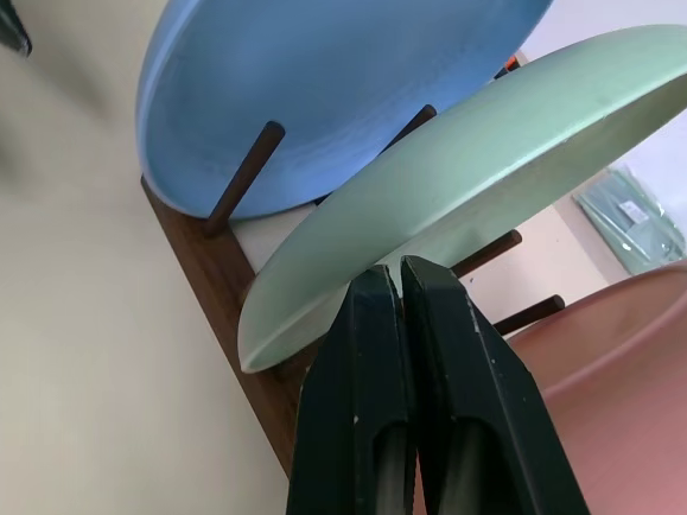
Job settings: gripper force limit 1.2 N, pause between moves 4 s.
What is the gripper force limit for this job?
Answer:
The gripper force limit is 1.2 N.
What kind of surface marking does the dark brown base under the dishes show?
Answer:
Wood grain
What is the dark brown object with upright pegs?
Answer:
It is a wooden dish rack.
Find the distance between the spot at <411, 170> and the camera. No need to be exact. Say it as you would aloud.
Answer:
Ten centimetres
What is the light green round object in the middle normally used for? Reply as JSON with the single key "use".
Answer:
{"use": "serving or holding food"}
